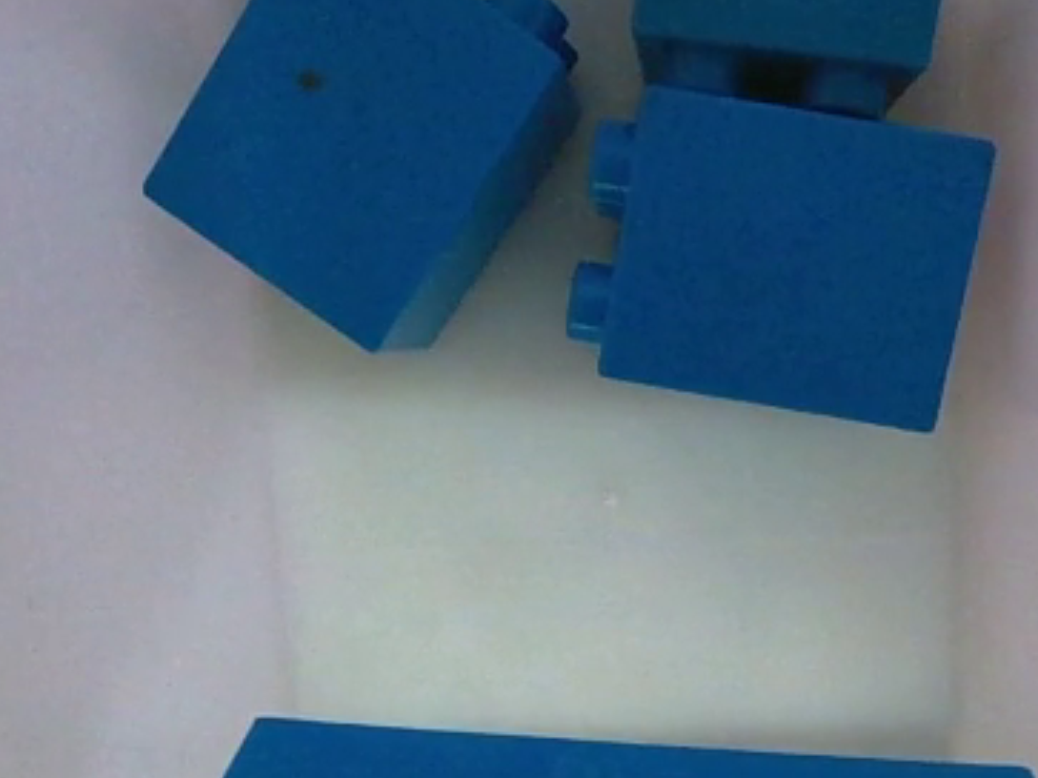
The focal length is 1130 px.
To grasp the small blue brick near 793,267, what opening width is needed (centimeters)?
Probably around 3.8 centimeters.
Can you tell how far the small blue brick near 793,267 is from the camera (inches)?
The depth is 4.8 inches.
